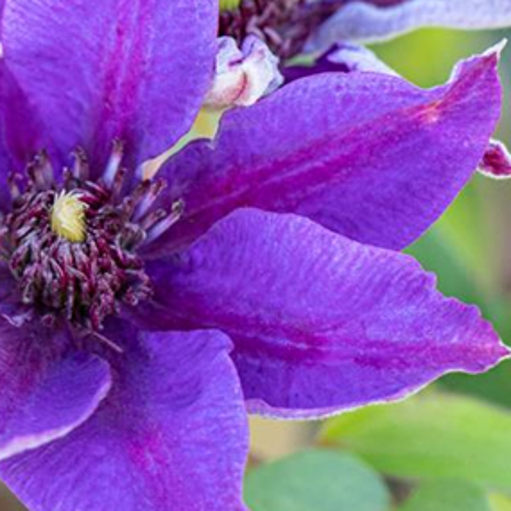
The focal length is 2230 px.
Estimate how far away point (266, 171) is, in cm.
29.7
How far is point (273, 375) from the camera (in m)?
0.285
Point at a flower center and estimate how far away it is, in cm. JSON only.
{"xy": [77, 239], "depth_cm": 30.3}
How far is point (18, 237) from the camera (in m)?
0.308
